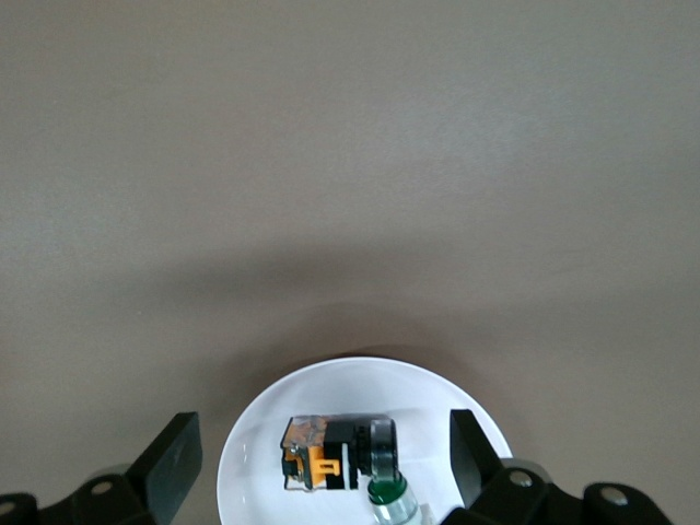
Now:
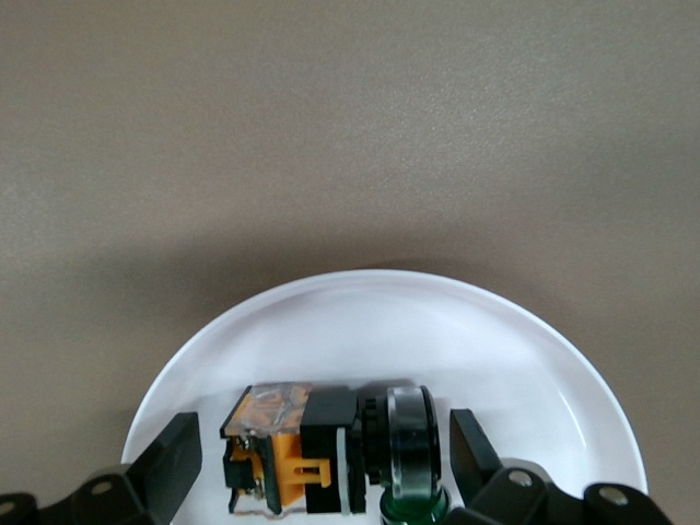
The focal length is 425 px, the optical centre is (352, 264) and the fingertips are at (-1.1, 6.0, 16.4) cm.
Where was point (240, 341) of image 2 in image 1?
[286, 391]
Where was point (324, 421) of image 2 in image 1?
[336, 439]
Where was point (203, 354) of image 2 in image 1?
[266, 399]
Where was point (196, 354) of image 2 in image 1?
[262, 400]
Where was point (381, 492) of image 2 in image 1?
[368, 480]
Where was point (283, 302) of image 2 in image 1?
[312, 370]
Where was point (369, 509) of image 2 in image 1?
[359, 487]
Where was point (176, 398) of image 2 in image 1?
[250, 424]
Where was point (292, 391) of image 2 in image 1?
[317, 421]
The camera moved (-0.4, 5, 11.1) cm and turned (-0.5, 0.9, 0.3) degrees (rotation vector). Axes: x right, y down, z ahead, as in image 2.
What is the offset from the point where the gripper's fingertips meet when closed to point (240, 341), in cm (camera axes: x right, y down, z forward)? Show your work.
Same point in image 1: (286, 391)
Lens distortion: small
Without the rotation = (286, 391) rotated by (0.5, -0.9, -0.3) degrees = (280, 388)
Shift in y = 388 - 341 = 47 px
Pixels from centre = 388 - 264 = 124 px
Depth = (focal length · move down - pixels from centre · move ahead) / shift = (425 · 5 - 124 · 11.1) / 47 = (2125 - 1376.4) / 47 = 748.6 / 47 = 15.9 cm
Right of the camera = (x - centre x) · depth / focal length = (240 - 352) · 15.9 / 425 = -4.2 cm
Down from the camera = (y - centre y) · depth / focal length = (341 - 264) · 15.9 / 425 = 2.9 cm
From the fingertips = (right, down, depth) - fingertips = (-4.2, 2.9, 15.9) - (-1.1, 6.0, 16.4) = (-3.1, -3.1, -0.5) cm
Would the fingertips close on that exact spot? no
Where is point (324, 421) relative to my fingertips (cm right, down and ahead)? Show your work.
Same point in image 1: (336, 439)
Lens distortion: small, but the shift is too small to rely on once the turn is undone
Estimated depth ≈ 13.0 cm
Right of the camera = (x - centre x) · depth / focal length = (324 - 352) · 13.0 / 425 = -0.9 cm
Down from the camera = (y - centre y) · depth / focal length = (421 - 264) · 13.0 / 425 = 4.8 cm
From the fingertips = (right, down, depth) - fingertips = (-0.9, 4.8, 13.0) - (-1.1, 6.0, 16.4) = (0.2, -1.2, -3.4) cm
Would the fingertips close on that exact spot? maybe
